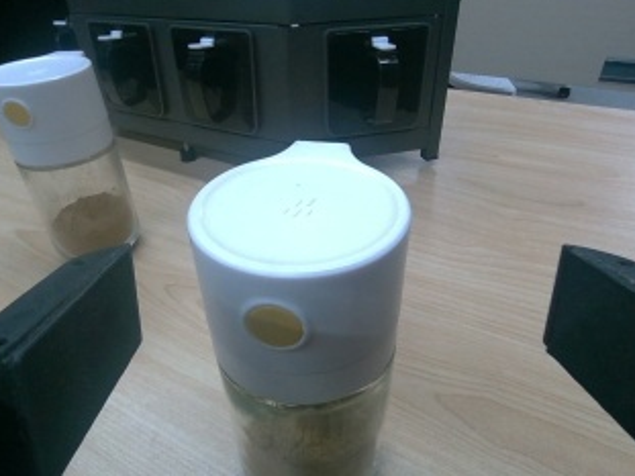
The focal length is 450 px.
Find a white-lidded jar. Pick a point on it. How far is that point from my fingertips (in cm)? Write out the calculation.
Where the fingertips would meet: at (336, 257), depth ~ 11.2 cm
White-lidded jar: at (41, 92), depth ~ 23.8 cm
Ahead = object depth - fingertip depth = 23.8 - 11.2 = 12.6 cm
Right of the fingertips ~ -14.9 cm
Down from the fingertips ~ -8.1 cm
Total distance = sqrt(ahead**2 + right**2 + down**2) = sqrt(12.6**2 + (-14.9)**2 + (-8.1)**2) = 21.1 cm
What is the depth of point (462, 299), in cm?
27.4
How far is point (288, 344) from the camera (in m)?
0.11
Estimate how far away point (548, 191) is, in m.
0.38
